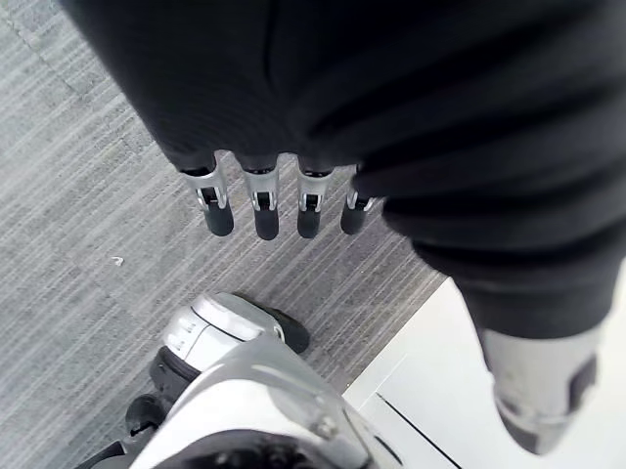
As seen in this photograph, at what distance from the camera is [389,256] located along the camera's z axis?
0.66m

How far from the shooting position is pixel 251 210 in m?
0.61

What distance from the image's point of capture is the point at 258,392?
151 millimetres

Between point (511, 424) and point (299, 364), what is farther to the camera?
point (299, 364)

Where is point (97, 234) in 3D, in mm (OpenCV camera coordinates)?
(-420, -15, 558)

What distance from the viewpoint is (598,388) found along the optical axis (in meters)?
0.27

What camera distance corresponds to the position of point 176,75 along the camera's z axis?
0.07 metres

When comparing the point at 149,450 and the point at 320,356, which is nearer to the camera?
the point at 149,450

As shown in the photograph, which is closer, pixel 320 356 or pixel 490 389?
pixel 490 389

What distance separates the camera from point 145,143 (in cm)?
58.3

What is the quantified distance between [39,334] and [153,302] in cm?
20.5

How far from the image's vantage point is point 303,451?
12.9cm

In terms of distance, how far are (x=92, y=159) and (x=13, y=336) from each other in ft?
1.16

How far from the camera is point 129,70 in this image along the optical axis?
67 millimetres

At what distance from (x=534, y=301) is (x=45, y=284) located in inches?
28.70

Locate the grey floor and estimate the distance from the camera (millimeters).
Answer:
[79, 215], 555 millimeters

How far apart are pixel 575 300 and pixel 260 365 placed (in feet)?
0.51

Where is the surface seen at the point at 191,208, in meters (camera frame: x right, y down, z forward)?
(-0.258, -0.068, 0.589)
